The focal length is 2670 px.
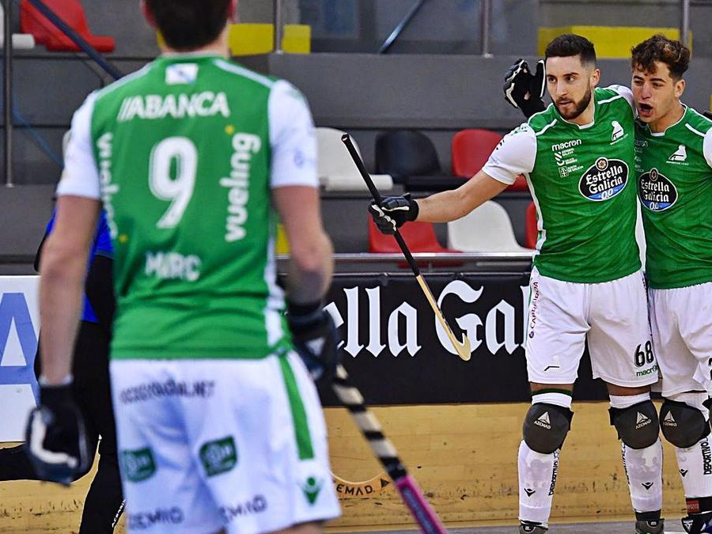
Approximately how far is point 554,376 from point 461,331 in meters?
2.50

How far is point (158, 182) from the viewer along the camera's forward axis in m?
5.80

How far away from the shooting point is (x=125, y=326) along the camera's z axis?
5.94 metres

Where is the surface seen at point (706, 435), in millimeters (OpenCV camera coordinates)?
(1565, 753, 11921)

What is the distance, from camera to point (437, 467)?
45.4 feet

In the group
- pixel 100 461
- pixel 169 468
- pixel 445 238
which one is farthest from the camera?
pixel 445 238

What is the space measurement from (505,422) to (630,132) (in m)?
2.82

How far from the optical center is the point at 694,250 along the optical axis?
458 inches

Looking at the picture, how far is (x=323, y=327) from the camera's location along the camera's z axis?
6.45m

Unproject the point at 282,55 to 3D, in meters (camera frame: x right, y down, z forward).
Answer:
(-0.55, -1.56, 19.69)

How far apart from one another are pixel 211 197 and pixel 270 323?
13.0 inches

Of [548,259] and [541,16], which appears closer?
[548,259]

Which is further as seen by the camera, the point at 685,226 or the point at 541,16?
the point at 541,16

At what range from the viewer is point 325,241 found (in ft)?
19.9

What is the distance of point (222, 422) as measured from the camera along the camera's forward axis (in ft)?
18.9

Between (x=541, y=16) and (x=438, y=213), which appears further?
(x=541, y=16)

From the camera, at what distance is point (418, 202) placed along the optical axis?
1151 cm

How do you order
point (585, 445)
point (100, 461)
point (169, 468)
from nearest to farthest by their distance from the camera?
1. point (169, 468)
2. point (100, 461)
3. point (585, 445)

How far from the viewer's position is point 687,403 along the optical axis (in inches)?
466

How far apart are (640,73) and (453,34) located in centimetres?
904

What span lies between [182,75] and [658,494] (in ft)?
21.3

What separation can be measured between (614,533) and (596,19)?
9.12 meters

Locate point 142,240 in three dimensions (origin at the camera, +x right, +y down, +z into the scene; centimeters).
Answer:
(-47, -6, 584)
